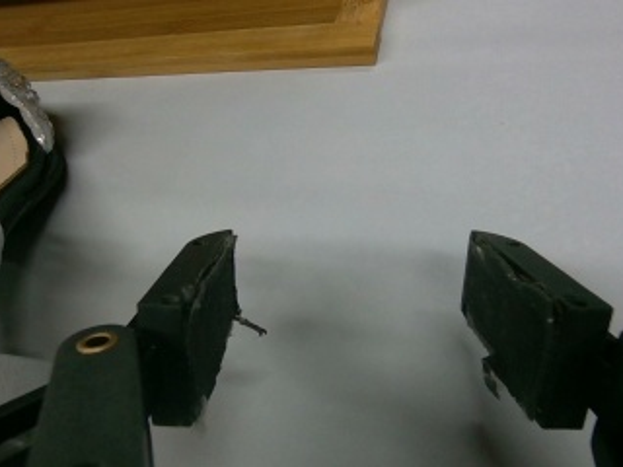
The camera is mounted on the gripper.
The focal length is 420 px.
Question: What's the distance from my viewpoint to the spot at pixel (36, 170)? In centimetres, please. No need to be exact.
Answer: 17

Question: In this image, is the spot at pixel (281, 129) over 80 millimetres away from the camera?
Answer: yes

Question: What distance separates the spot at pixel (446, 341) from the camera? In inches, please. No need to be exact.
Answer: 4

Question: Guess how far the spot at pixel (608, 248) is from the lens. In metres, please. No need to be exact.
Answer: 0.12

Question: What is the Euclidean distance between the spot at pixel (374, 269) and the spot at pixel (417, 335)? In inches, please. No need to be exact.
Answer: 1

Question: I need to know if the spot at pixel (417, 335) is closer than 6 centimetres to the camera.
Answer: no

